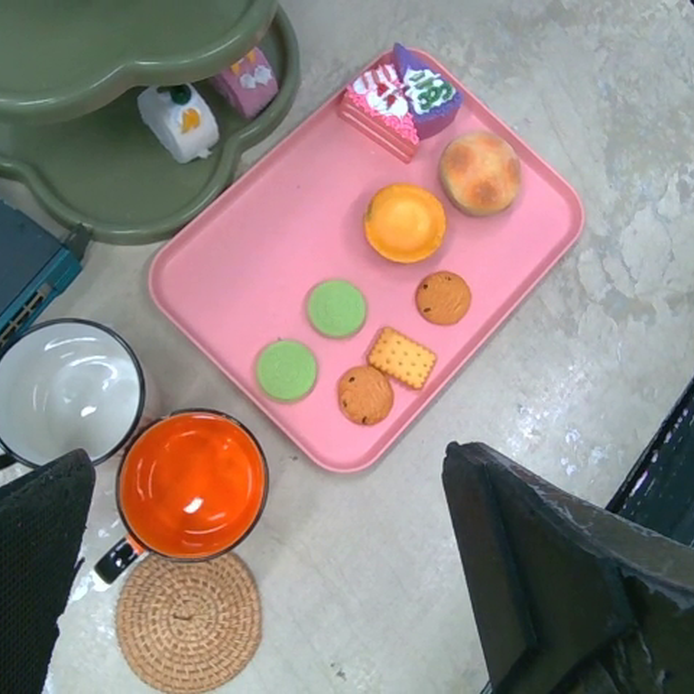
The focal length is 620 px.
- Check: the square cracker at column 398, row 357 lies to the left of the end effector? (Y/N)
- N
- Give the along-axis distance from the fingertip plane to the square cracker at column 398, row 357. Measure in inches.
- Close to 9.1 in.
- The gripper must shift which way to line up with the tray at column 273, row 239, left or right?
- It's left for the tray at column 273, row 239.
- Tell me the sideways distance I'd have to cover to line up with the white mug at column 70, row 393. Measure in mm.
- 134 mm to the left, approximately.
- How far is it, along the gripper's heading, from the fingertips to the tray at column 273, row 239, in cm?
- Approx. 30.6 cm.
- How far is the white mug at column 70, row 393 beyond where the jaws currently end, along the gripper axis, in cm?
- Roughly 14.7 cm.
